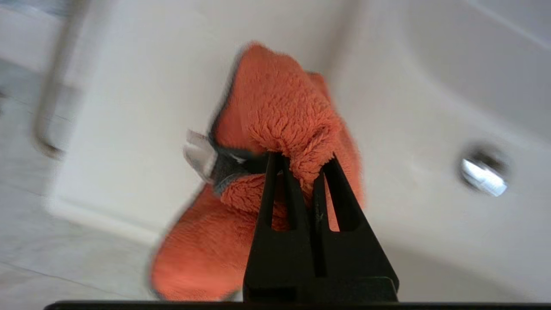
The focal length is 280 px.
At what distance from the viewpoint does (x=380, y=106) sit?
380 mm

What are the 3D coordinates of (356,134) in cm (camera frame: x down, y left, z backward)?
(-3.4, -10.8, -37.7)

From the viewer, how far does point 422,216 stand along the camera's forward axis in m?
0.411

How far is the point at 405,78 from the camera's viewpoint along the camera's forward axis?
15.10 inches

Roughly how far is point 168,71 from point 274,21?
139mm

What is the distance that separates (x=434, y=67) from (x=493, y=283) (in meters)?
0.349

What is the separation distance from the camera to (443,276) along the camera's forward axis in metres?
0.412

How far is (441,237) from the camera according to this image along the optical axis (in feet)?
1.375

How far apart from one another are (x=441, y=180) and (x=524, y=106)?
0.168 metres

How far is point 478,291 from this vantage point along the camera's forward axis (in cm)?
41.6

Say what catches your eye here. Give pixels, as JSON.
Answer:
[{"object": "towel", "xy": [276, 107]}]

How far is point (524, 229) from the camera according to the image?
440 mm

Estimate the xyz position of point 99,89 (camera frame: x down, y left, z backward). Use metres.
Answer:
(-0.078, 0.197, -0.305)

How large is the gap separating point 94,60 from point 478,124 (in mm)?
520

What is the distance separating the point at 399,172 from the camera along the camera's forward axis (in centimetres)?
39.7
